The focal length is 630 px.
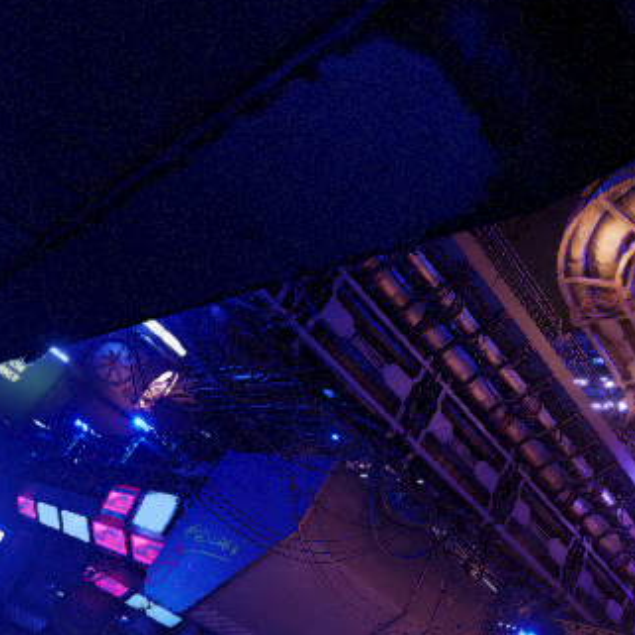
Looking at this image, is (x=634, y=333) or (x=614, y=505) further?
(x=634, y=333)

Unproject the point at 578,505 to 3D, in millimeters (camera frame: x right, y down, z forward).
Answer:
(10229, 7333, 23099)

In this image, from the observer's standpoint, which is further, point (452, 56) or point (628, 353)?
point (628, 353)

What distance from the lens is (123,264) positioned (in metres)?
0.82

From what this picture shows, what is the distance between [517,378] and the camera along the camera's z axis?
790 inches

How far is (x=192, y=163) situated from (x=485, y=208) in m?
0.27

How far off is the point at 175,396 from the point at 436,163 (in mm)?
55081

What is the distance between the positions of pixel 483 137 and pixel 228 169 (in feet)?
0.80

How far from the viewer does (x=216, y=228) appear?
0.64 m

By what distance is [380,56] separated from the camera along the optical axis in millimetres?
392

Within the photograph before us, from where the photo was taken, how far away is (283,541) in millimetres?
19424

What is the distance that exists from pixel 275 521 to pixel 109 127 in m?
20.8

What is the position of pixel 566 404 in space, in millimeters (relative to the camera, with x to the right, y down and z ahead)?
(8551, 2979, 20498)

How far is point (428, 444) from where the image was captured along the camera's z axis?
62.7 feet

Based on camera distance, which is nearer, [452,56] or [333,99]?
[452,56]

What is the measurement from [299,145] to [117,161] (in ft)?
1.17

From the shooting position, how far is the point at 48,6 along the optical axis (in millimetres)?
630

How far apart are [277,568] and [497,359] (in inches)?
382

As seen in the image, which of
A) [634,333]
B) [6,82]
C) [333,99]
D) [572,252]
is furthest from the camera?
[634,333]

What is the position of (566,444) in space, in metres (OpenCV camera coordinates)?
(8.93, 4.52, 21.32)

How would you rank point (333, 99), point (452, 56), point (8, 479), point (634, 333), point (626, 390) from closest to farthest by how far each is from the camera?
point (452, 56) < point (333, 99) < point (634, 333) < point (626, 390) < point (8, 479)

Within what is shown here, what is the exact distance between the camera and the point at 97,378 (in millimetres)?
48342

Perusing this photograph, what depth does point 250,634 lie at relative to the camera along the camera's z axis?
2123 centimetres
